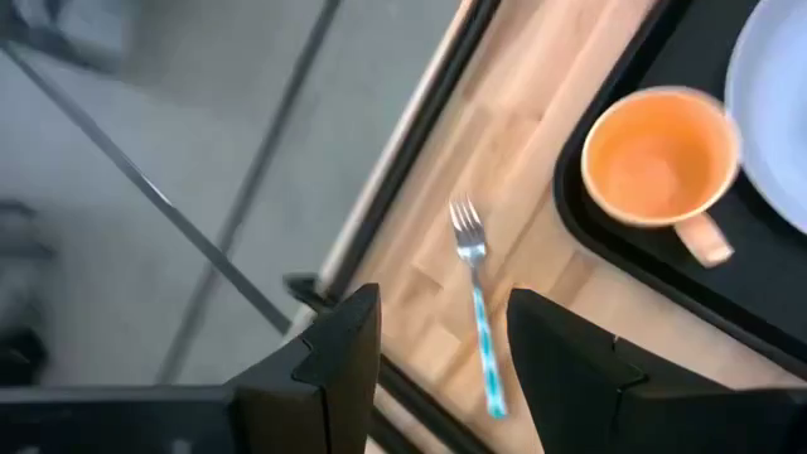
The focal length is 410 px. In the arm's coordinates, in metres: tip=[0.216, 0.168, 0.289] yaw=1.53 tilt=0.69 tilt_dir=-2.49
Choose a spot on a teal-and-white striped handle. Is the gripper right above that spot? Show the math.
Teal-and-white striped handle: at (494, 391)
Going straight down, the gripper lands at: (572, 299)
Error right in the picture ≈ -0.073 m
Error up in the picture ≈ -0.085 m
Picture right, in the arm's axes = (cos(yaw), sin(yaw)) = (cos(1.53), sin(1.53)) = (0.041, 0.999)
Picture up, in the arm's axes = (-sin(yaw), cos(yaw)) = (-0.999, 0.041)
Move = error right × picture right + error up × picture up = -0.073 × (0.041, 0.999) + (-0.085) × (-0.999, 0.041) = (0.082, -0.076) m
Target = tip + move = (0.216, 0.168) + (0.082, -0.076) = (0.298, 0.092) m
Distance to move = √(0.082² + (-0.076)²) = 0.112 m
Lined up (within 0.02 m)? 0.112 ≥ 0.02, so no
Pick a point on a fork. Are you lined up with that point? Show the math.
Fork: at (469, 231)
Going straight down, the gripper lands at: (572, 299)
Error right in the picture ≈ -0.091 m
Error up in the picture ≈ 0.066 m
Picture right, in the arm's axes = (cos(yaw), sin(yaw)) = (cos(1.53), sin(1.53)) = (0.041, 0.999)
Picture up, in the arm's axes = (-sin(yaw), cos(yaw)) = (-0.999, 0.041)
Move = error right × picture right + error up × picture up = -0.091 × (0.041, 0.999) + 0.066 × (-0.999, 0.041) = (-0.070, -0.088) m
Target = tip + move = (0.216, 0.168) + (-0.070, -0.088) = (0.146, 0.080) m
Distance to move = √((-0.070)² + (-0.088)²) = 0.112 m
Lined up (within 0.02 m)? 0.112 ≥ 0.02, so no
